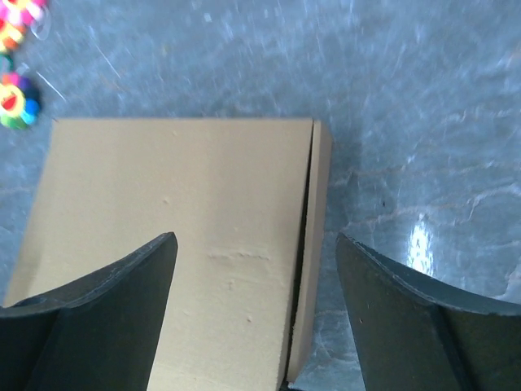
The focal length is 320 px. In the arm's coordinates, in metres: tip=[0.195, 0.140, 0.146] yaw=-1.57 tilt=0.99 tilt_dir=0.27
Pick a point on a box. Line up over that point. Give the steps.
Box: pixel (238, 186)
Where the gripper would land: (293, 234)
Offset right in the image: about -0.041 m
Offset up in the image: about 0.034 m
Image right, in the arm's axes = (cos(yaw), sin(yaw)) = (cos(-1.57), sin(-1.57)) = (0.001, -1.000)
Image up, in the arm's axes = (-sin(yaw), cos(yaw)) = (1.000, 0.001)
Move = offset right * image right + offset up * image up = -0.041 * (0.001, -1.000) + 0.034 * (1.000, 0.001) = (0.034, 0.041) m
Target = tip + move = (0.195, 0.140) + (0.034, 0.041) = (0.229, 0.181) m
Length of the move = sqrt(0.034^2 + 0.041^2) = 0.053 m
Lined up before moving (within 0.02 m)? 0.053 >= 0.02, so no
